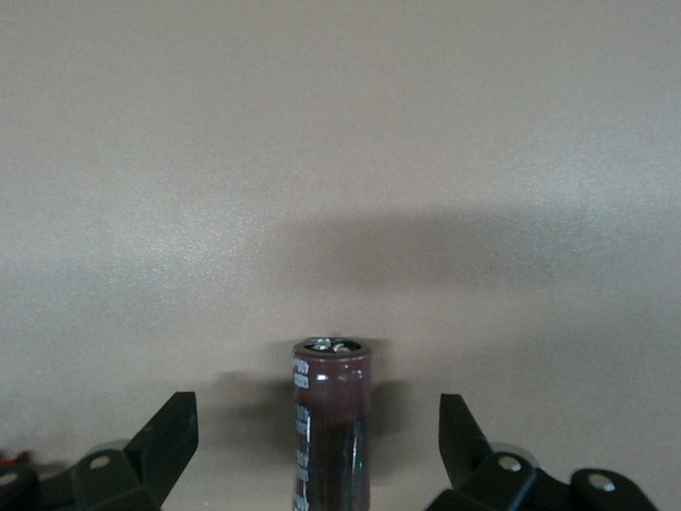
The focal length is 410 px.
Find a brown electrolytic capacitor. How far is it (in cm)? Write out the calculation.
Pixel: (332, 366)
Endpoints: (295, 424), (367, 424)
Span in pixels = 367 - 295 = 72 px
Actual span: about 2.5 cm
Distance from the camera = focal length * actual span / span in pixels = 410 * 2.5 / 72 = 14.2 cm
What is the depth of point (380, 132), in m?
0.165
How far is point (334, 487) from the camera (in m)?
0.142
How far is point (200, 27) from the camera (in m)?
0.164
